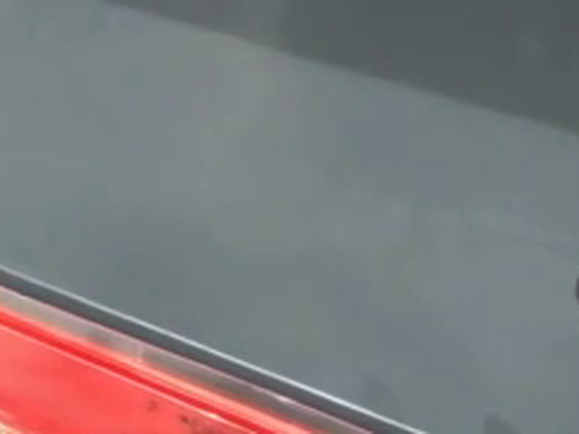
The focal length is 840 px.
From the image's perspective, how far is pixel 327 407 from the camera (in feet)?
0.864

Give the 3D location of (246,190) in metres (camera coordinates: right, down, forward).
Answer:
(-0.018, -0.010, 0.319)

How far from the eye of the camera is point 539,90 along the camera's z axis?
38.0 centimetres

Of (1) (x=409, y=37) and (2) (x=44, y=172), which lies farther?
(1) (x=409, y=37)

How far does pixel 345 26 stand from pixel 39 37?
13.7cm

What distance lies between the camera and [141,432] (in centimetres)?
28.0

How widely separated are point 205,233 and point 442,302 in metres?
0.088

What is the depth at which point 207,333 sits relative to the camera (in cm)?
27.4

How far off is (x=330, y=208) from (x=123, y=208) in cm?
7.7

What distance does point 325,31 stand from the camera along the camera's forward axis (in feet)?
1.274

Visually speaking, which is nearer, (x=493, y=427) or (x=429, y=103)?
(x=493, y=427)

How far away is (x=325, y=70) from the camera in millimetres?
371

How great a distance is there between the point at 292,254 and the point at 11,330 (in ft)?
0.337

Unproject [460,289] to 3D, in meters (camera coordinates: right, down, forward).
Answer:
(0.060, 0.027, 0.303)

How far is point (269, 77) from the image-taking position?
0.363 m

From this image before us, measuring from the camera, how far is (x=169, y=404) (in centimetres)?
27.2

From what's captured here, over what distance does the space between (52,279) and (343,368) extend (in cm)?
10.3

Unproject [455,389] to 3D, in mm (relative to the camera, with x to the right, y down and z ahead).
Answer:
(53, 56, 274)

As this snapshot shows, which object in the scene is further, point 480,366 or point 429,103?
point 429,103

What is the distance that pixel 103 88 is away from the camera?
0.345 m

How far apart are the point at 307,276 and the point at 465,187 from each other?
0.265 ft
